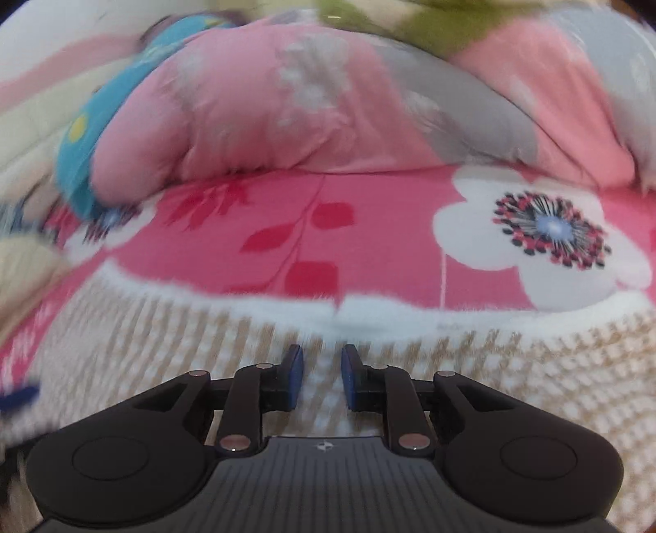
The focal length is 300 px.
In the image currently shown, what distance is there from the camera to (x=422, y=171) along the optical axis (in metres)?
0.324

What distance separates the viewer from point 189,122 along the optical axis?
13.29 inches

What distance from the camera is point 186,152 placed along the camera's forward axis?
0.374 metres

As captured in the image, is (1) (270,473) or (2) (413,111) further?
(2) (413,111)

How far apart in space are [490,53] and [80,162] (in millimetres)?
615

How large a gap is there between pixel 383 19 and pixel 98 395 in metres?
0.415

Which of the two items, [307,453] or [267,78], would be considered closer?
[307,453]

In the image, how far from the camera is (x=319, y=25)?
0.303 m

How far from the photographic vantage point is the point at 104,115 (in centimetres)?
36.6

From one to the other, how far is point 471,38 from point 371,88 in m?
0.126

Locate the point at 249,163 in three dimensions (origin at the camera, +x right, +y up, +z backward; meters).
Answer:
(-0.094, 0.146, -0.354)

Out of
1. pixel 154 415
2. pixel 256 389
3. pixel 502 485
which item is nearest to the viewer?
pixel 502 485

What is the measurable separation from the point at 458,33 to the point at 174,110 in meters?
0.367

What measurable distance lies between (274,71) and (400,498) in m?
0.391

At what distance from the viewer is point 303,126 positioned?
1.042 ft

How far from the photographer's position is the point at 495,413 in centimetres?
6.1

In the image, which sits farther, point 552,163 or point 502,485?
point 552,163

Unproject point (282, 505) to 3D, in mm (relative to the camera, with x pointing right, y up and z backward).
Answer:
(-7, -37, -40)

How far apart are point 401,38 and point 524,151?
177 mm

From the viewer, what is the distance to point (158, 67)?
1.215 ft

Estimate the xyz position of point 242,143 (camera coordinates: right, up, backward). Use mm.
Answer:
(-99, 164, -331)

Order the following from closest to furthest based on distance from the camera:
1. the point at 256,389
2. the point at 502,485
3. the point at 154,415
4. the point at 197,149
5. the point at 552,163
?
1. the point at 502,485
2. the point at 154,415
3. the point at 256,389
4. the point at 552,163
5. the point at 197,149

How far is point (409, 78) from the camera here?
10.31 inches
